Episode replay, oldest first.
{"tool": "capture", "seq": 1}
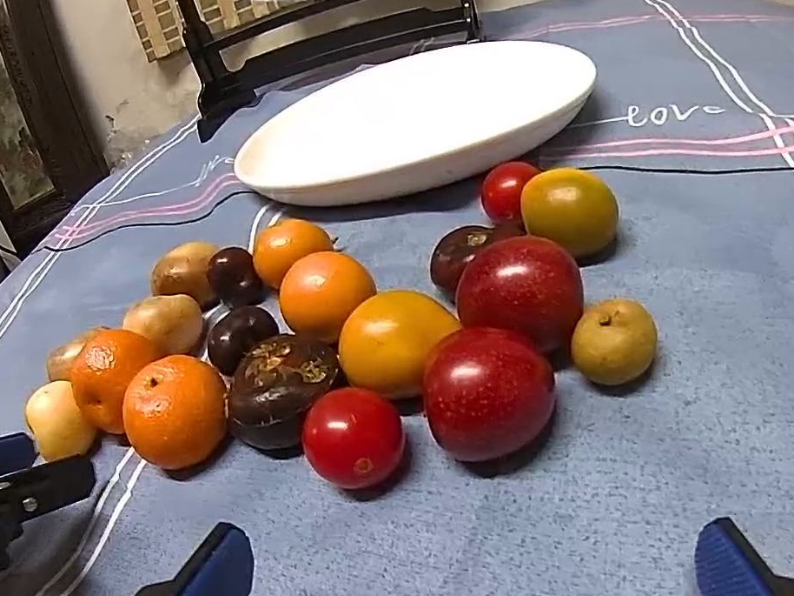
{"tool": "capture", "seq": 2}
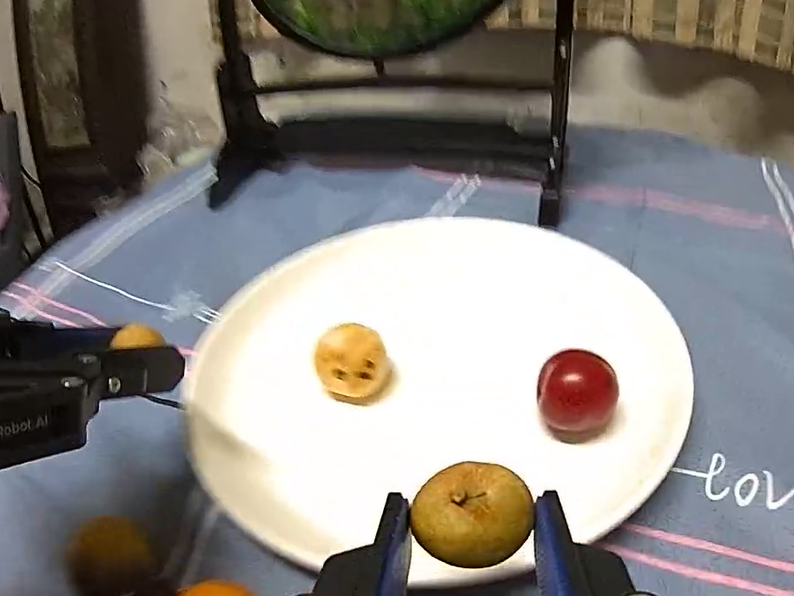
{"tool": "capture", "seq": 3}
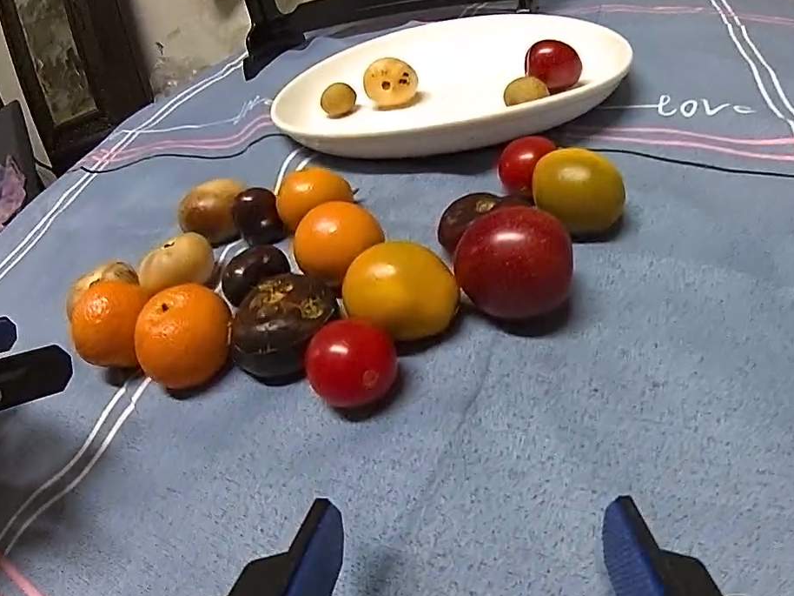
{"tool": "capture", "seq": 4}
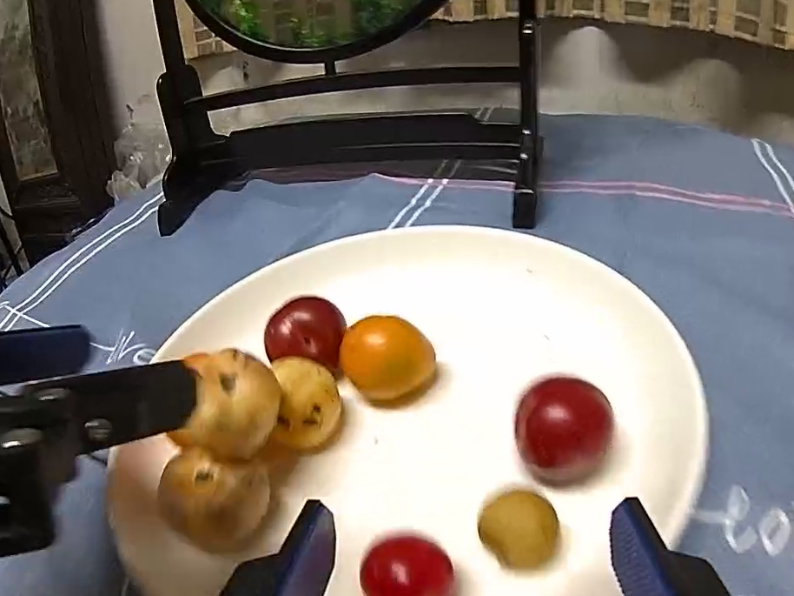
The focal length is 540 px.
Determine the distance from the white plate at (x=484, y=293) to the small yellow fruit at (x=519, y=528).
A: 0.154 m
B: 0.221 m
A
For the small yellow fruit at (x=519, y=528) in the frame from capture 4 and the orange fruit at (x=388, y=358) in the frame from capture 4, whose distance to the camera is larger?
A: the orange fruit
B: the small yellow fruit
A
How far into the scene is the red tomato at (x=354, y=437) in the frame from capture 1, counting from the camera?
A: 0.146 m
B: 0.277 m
A
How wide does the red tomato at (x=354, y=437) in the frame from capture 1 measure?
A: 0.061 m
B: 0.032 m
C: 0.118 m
B
